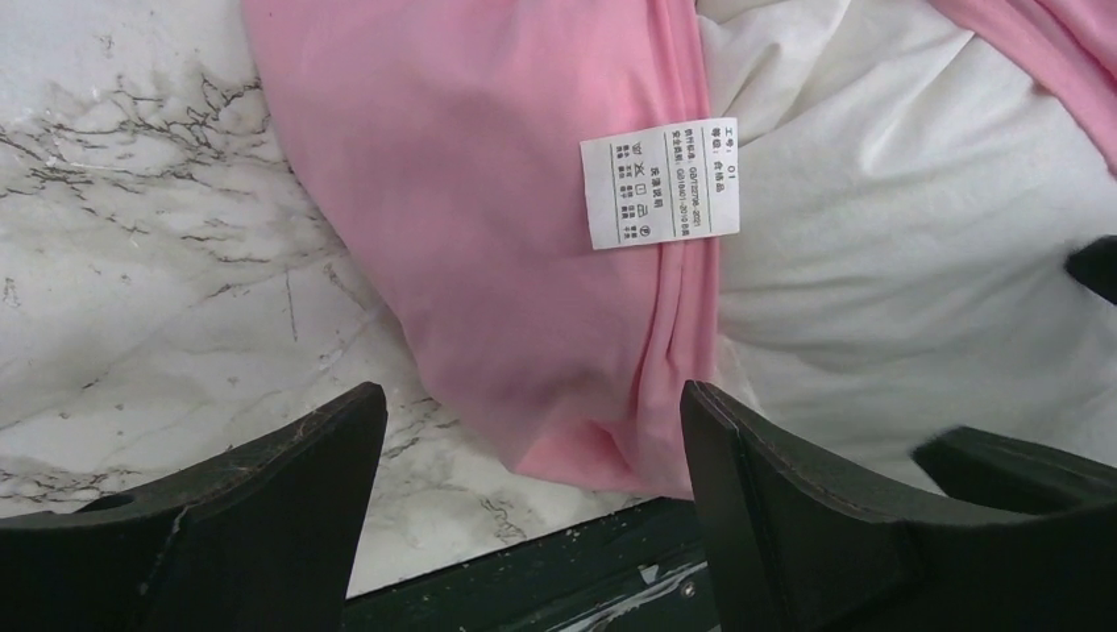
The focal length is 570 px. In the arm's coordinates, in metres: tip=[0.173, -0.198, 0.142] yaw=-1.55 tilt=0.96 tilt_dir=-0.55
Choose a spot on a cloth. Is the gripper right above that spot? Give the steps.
Cloth: at (440, 98)
Where the gripper would land: (365, 338)
Gap right in the picture ≈ -0.007 m (measured in the arm's xy plane; from this camera angle, the point appears right of the landing spot)
Gap up in the picture ≈ 0.081 m
Picture right, in the arm's axes = (cos(yaw), sin(yaw)) = (cos(-1.55), sin(-1.55)) = (0.021, -1.000)
Picture up, in the arm's axes = (-sin(yaw), cos(yaw)) = (1.000, 0.021)
Move = gap right × picture right + gap up × picture up = -0.007 × (0.021, -1.000) + 0.081 × (1.000, 0.021) = (0.081, 0.009) m
Target = tip + move = (0.173, -0.198) + (0.081, 0.009) = (0.254, -0.189) m
Length of the move = √(0.081² + 0.009²) = 0.081 m
Lined up (within 0.02 m)? 0.081 ≥ 0.02, so no
